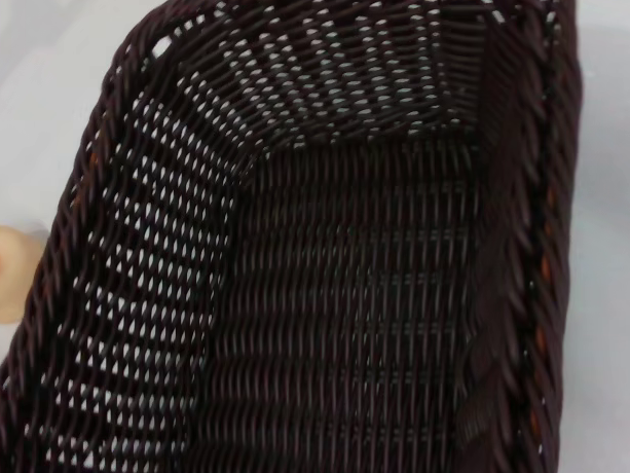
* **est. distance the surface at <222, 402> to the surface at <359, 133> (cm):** 17.5
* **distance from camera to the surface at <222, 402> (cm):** 35.0
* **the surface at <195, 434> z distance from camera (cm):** 35.1
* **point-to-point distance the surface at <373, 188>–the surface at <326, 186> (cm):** 3.0
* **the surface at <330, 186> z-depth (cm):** 37.4
